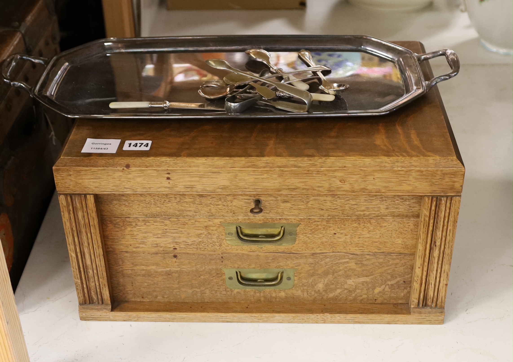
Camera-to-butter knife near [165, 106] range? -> 1096 mm
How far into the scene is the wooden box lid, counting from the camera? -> 1019 mm
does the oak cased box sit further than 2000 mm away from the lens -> no
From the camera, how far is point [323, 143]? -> 1037 mm
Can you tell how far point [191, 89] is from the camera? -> 1151 mm
